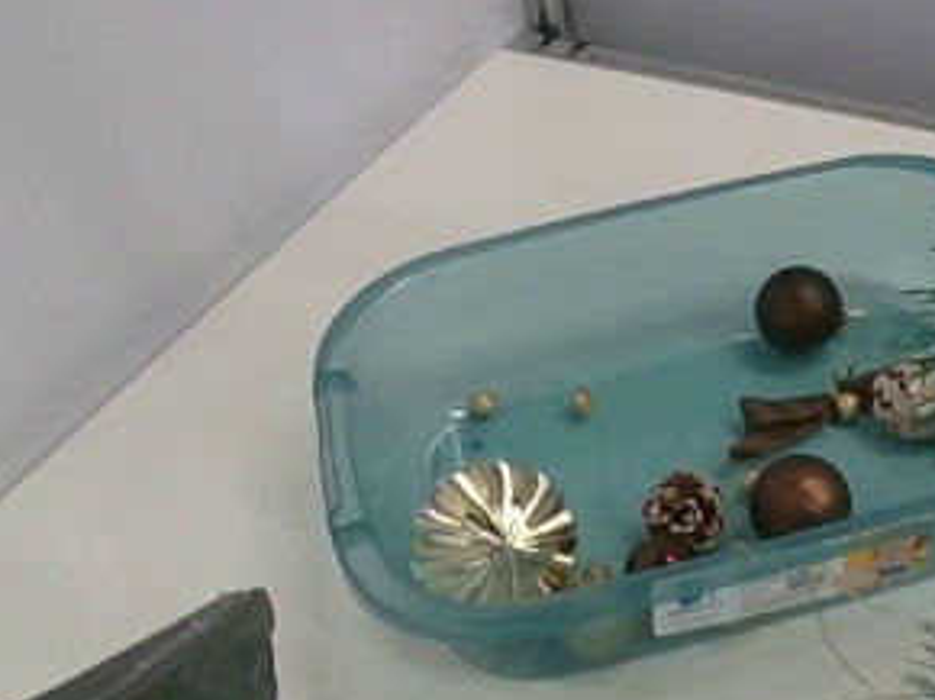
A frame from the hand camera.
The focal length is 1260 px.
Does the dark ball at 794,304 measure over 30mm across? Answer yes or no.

yes

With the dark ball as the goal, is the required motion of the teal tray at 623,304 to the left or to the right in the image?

right

